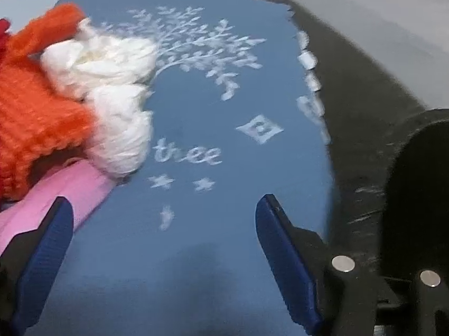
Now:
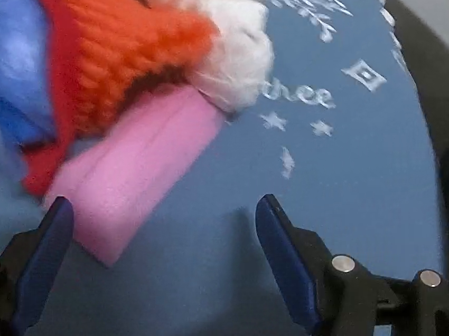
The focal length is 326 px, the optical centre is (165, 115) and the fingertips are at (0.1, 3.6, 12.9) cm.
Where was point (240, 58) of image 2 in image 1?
[115, 137]
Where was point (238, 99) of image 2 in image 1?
[119, 168]
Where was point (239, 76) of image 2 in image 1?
[116, 151]
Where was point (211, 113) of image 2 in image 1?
[101, 179]
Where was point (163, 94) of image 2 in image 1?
[66, 166]
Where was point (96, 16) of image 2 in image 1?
[8, 110]
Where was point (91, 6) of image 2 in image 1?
[6, 101]
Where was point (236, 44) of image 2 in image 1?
[112, 126]
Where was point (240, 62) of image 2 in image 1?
[115, 140]
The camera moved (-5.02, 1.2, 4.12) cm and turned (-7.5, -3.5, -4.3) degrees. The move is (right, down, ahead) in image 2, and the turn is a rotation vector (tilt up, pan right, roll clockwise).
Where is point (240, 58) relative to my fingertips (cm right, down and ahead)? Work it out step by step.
Match in image 1: (115, 137)
Lens distortion: small
With the camera's turn undone = (115, 137) rotated by (7.5, 3.5, 4.3) degrees = (135, 91)
Parallax in x = 135 - 240 = -105 px
Pixels from centre = 135 - 165 = -30 px
Depth = (focal length * move right - pixels from centre * move ahead) / parallax = (326 * (-5.02) - (-30) * 4.12) / (-105) = (-1636.52 - (-123.6)) / (-105) = -1512.92 / (-105) = 14.4 cm
Right of the camera = (x - centre x) * depth / focal length = (240 - 165) * 14.4 / 326 = 3.3 cm
Down from the camera = (y - centre y) * depth / focal length = (58 - 115) * 14.4 / 326 = -2.5 cm
Offset = (right, down, depth) - fingertips = (3.3, -2.5, 14.4) - (0.1, 3.6, 12.9) = (3.2, -6.1, 1.5) cm
If I closed now, would that point be between the fingertips? no
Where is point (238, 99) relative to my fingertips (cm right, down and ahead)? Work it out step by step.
Match in image 1: (119, 168)
Lens distortion: small
With the camera's turn undone = (119, 168) rotated by (7.5, 3.5, 4.3) degrees = (137, 122)
Parallax in x = 137 - 238 = -101 px
Pixels from centre = 137 - 165 = -28 px
Depth = (focal length * move right - pixels from centre * move ahead) / parallax = (326 * (-5.02) - (-28) * 4.12) / (-101) = (-1636.52 - (-115.36)) / (-101) = -1521.16 / (-101) = 15.1 cm
Right of the camera = (x - centre x) * depth / focal length = (238 - 165) * 15.1 / 326 = 3.4 cm
Down from the camera = (y - centre y) * depth / focal length = (99 - 115) * 15.1 / 326 = -0.7 cm
Offset = (right, down, depth) - fingertips = (3.4, -0.7, 15.1) - (0.1, 3.6, 12.9) = (3.3, -4.3, 2.2) cm
If I closed now, would that point be between the fingertips? no
